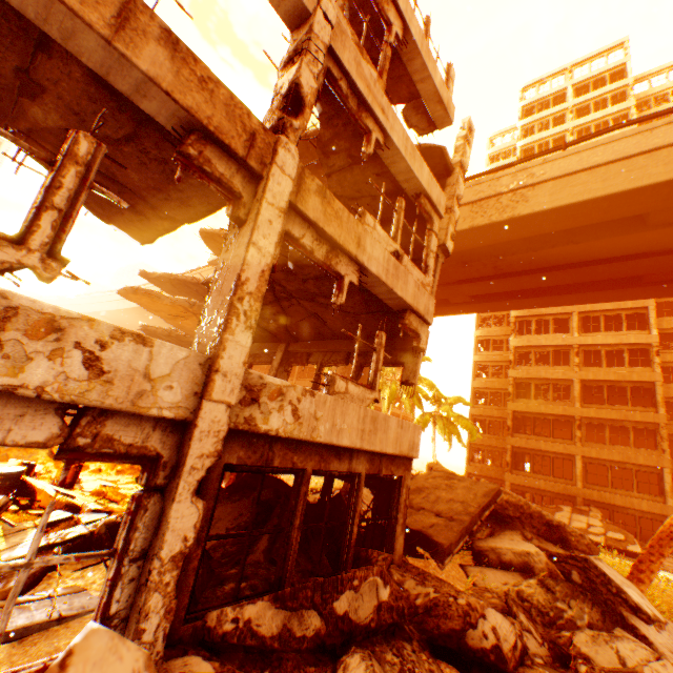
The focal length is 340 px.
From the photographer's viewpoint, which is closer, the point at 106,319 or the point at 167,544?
the point at 167,544

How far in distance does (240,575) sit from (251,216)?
4263 mm

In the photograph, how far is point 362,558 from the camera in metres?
5.48

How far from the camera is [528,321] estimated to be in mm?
33438

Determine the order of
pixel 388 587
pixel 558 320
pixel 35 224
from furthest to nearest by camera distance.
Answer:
pixel 558 320 > pixel 388 587 > pixel 35 224

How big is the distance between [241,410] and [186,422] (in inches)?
23.3

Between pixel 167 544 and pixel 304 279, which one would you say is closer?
pixel 167 544

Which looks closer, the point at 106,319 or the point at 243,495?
the point at 243,495

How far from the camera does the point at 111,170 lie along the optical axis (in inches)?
199

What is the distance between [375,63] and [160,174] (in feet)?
22.7

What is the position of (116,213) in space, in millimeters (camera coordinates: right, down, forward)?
(-4036, -2244, 6164)

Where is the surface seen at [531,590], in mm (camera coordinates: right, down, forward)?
(3596, 4681, 6203)

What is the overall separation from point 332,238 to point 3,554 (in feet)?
22.9

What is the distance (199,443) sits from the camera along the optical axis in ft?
10.9

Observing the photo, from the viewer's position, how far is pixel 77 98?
3744 mm

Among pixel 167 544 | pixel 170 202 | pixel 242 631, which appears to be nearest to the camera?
pixel 167 544

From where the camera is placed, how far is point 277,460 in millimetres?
4336

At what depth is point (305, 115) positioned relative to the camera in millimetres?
4746

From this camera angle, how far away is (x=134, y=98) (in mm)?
3424

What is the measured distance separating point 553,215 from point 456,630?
59.8 feet

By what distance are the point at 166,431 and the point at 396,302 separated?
16.5 ft

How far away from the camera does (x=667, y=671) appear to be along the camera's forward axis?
121 inches

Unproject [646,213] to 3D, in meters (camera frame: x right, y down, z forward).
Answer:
(14.70, -5.81, 15.97)
